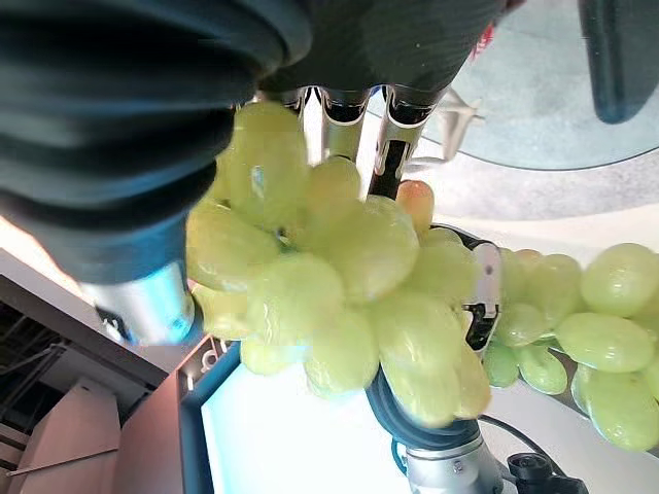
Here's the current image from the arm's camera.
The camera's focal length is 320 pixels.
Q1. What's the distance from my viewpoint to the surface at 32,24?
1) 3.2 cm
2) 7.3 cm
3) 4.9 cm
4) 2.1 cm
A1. 1)

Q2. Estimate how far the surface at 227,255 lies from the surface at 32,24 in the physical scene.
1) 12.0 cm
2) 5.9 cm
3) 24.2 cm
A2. 2)

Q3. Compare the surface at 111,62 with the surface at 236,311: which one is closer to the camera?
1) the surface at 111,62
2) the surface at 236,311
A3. 1)

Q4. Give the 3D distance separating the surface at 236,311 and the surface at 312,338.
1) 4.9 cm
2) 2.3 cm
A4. 2)

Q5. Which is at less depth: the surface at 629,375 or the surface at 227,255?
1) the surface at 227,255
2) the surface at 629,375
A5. 1)

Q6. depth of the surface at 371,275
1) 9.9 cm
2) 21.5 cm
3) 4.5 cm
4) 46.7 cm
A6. 1)

